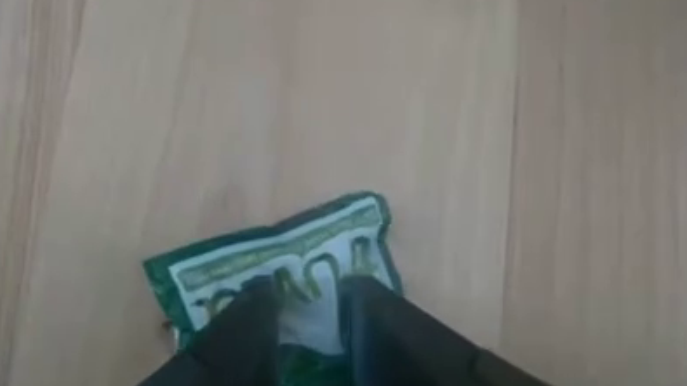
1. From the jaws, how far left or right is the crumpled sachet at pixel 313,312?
Left by 0.2 cm.
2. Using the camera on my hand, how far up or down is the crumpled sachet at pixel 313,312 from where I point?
Up by 0.8 cm.
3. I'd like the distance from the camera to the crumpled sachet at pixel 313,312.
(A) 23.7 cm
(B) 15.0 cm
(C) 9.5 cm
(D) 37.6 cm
(C) 9.5 cm
